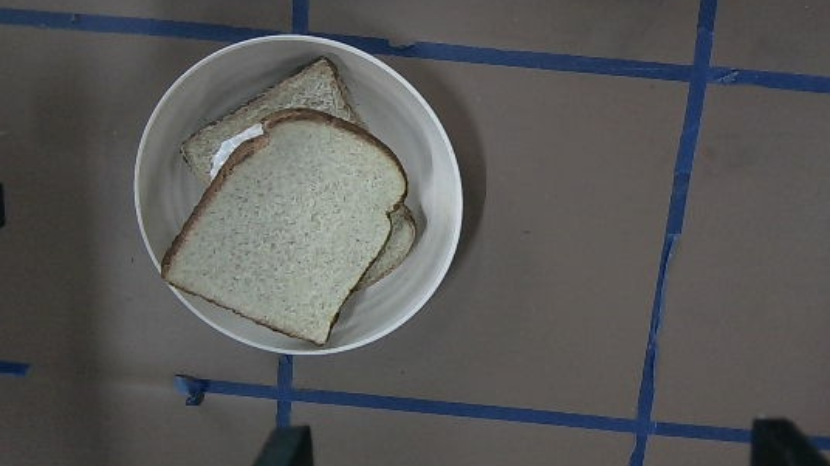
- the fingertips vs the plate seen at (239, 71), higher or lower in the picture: lower
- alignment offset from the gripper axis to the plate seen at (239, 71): left by 15.3 cm / up by 9.2 cm
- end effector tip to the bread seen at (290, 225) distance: 28.7 cm
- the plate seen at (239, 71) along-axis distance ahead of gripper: 28.1 cm
